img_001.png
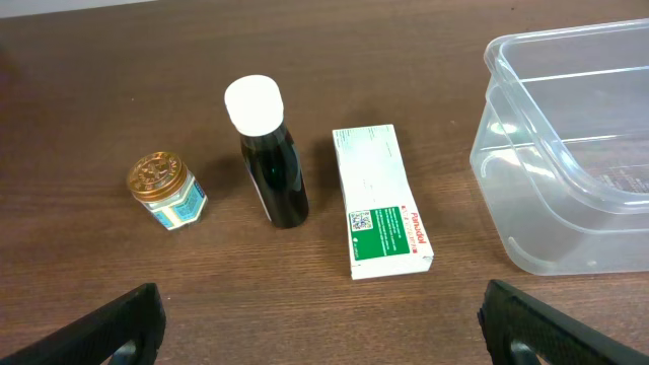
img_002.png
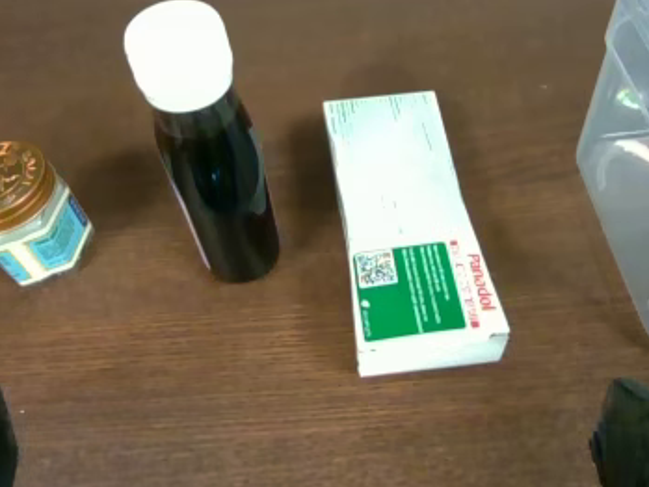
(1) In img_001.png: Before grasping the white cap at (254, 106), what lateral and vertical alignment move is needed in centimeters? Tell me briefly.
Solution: That's 3.7 cm to the left and 3.2 cm up.
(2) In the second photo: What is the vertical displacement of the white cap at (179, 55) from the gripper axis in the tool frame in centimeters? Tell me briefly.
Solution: Shift 3.4 cm up to line up.
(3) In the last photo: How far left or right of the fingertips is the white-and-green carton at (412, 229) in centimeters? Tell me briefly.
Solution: My estimate is 3.8 cm to the right.
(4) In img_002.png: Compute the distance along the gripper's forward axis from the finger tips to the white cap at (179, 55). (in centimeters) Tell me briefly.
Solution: About 10.3 cm.
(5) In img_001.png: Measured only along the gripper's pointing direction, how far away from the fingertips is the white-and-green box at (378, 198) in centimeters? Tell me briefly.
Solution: Roughly 12.6 cm.
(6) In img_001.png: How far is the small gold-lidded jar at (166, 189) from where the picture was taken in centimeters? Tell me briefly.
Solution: Depth: 22.5 cm.
